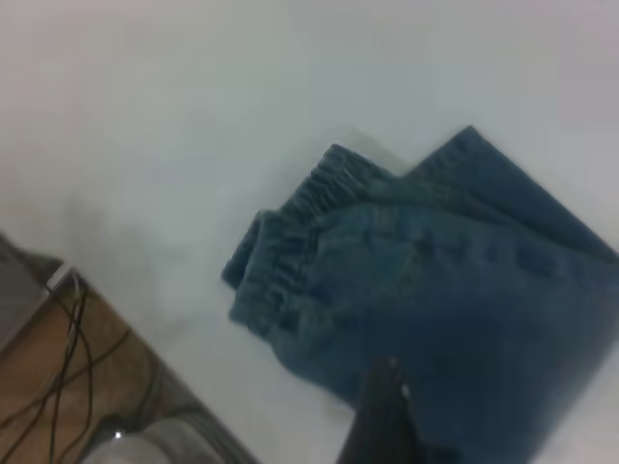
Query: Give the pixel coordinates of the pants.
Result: 455,300
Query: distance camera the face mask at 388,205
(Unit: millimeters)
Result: Face mask not found
